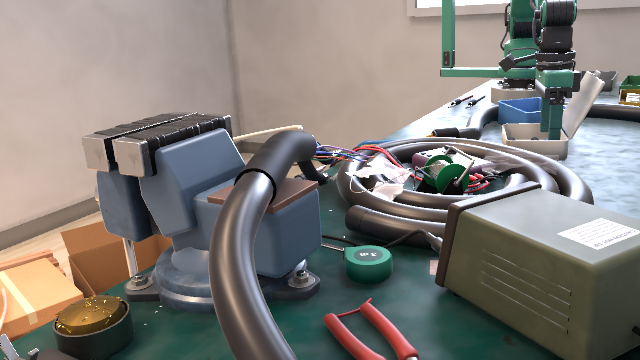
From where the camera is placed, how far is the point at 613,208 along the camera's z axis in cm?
79.3

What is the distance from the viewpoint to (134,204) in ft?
2.190

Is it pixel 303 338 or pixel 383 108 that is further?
pixel 383 108

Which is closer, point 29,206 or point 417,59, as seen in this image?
point 29,206

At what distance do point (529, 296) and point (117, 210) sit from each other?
1.577ft

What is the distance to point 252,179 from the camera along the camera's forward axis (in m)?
0.515

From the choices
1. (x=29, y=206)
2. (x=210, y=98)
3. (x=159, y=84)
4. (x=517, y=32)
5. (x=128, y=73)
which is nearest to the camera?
(x=517, y=32)

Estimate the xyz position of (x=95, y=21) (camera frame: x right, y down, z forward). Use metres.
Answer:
(-1.252, -0.884, 3.070)

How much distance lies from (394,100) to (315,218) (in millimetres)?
2950

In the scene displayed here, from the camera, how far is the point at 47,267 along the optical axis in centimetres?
208.4

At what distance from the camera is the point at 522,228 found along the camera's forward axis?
50.0 centimetres

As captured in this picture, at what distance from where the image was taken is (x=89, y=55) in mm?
3061

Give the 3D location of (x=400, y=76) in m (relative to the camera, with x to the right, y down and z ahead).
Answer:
(0.499, -0.642, 3.411)

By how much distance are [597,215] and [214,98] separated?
3.633m

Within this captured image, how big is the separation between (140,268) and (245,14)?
2.206m

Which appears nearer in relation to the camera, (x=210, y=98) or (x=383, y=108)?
(x=383, y=108)

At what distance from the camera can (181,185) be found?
0.602 metres

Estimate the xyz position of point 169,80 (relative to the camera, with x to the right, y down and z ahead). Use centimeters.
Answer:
(-97.7, -64.6, 357.3)

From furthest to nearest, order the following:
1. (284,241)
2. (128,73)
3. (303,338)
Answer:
(128,73) → (284,241) → (303,338)

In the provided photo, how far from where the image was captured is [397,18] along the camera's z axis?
10.861ft

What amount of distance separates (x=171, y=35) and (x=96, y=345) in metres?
3.303

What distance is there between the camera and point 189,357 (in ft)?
1.705

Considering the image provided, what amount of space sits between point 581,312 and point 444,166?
40.5 cm
